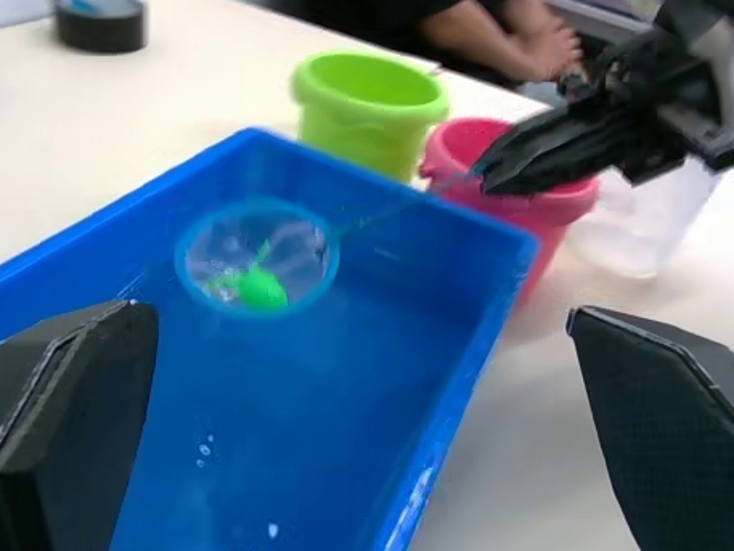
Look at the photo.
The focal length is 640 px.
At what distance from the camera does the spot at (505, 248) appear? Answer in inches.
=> Close to 12.3 in.
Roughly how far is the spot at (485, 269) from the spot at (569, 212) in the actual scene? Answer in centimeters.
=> ~5.1 cm
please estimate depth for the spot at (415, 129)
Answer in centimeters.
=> Its depth is about 41.7 cm.
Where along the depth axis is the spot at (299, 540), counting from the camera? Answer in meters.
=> About 0.236 m from the camera.
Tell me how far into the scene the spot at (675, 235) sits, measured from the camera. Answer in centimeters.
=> I'd say 43.6 cm.
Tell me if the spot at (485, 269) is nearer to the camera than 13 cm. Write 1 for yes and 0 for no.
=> 0
